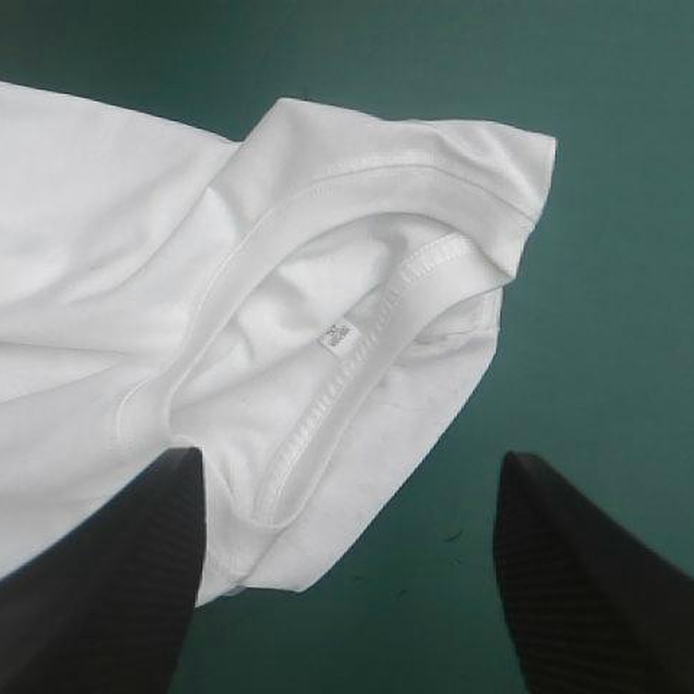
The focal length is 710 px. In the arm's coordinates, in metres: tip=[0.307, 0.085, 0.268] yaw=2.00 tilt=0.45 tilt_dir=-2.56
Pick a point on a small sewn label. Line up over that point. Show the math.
Small sewn label: pixel (334, 337)
Going straight down, the gripper lands at: (375, 422)
Error right in the image ~ -0.018 m
Error up in the image ~ 0.036 m
Image right, in the arm's axes = (cos(yaw), sin(yaw)) = (cos(2.00), sin(2.00)) = (-0.416, 0.909)
Image up, in the arm's axes = (-sin(yaw), cos(yaw)) = (-0.909, -0.416)
Move = error right * image right + error up * image up = -0.018 * (-0.416, 0.909) + 0.036 * (-0.909, -0.416) = (-0.025, -0.031) m
Target = tip + move = (0.307, 0.085) + (-0.025, -0.031) = (0.282, 0.054) m
Distance to move = sqrt((-0.025)**2 + (-0.031)**2) = 0.040 m
Lined up before the move (within 0.02 m)? 0.040 >= 0.02, so no
